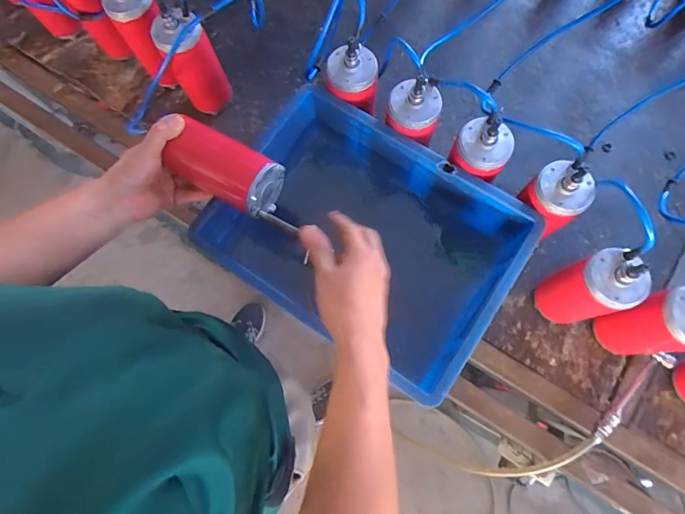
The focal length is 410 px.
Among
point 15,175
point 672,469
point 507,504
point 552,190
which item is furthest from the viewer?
point 15,175

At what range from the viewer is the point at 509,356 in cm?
64.3

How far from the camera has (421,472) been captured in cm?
130.8

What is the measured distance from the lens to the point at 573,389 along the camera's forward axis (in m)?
0.626

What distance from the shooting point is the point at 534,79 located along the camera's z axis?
2.454 ft

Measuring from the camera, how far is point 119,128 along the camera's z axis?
2.578 ft

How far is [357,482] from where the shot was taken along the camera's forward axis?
0.356 meters

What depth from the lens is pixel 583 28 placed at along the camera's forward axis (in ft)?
2.516

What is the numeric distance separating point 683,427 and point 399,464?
89.5 centimetres

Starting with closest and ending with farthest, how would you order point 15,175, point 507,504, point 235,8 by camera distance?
point 235,8
point 507,504
point 15,175

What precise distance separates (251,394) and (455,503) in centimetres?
116.6

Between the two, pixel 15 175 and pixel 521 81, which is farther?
pixel 15 175

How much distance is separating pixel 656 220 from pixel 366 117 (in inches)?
20.35

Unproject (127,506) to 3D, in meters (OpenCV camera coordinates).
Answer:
(-0.105, 0.122, 0.201)

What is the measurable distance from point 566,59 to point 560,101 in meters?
0.080

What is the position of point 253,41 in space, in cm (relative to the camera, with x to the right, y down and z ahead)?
(-17.7, -42.6, 81.4)

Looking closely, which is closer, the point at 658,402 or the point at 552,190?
the point at 552,190

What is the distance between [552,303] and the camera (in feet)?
2.068

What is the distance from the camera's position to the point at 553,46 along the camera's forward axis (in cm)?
75.1

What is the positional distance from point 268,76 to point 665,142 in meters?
0.718

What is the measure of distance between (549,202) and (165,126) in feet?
1.611

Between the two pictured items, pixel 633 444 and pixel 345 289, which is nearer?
pixel 345 289

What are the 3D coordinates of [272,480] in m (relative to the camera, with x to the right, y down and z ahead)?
(-0.084, 0.267, 0.491)
